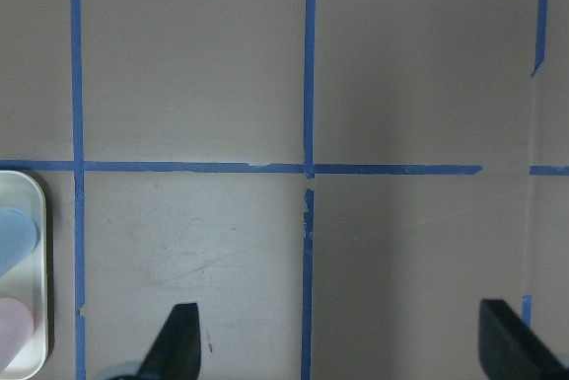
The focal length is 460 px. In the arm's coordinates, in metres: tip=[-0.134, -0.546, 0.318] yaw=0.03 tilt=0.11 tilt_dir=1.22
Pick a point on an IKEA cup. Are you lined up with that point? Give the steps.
IKEA cup: pixel (10, 233)
Spot straight below the gripper: (304, 197)
Offset right in the image ~ -0.273 m
Offset up in the image ~ -0.021 m
Image right, in the arm's axes = (cos(yaw), sin(yaw)) = (cos(0.03), sin(0.03)) = (1.000, 0.030)
Image up, in the arm's axes = (-sin(yaw), cos(yaw)) = (-0.030, 1.000)
Move = offset right * image right + offset up * image up = -0.273 * (1.000, 0.030) + (-0.021) * (-0.030, 1.000) = (-0.272, -0.029) m
New position = tip + move = (-0.134, -0.546) + (-0.272, -0.029) = (-0.406, -0.575) m
Distance to move = sqrt((-0.272)**2 + (-0.029)**2) = 0.274 m
Lined up (within 0.02 m)? 0.274 >= 0.02, so no
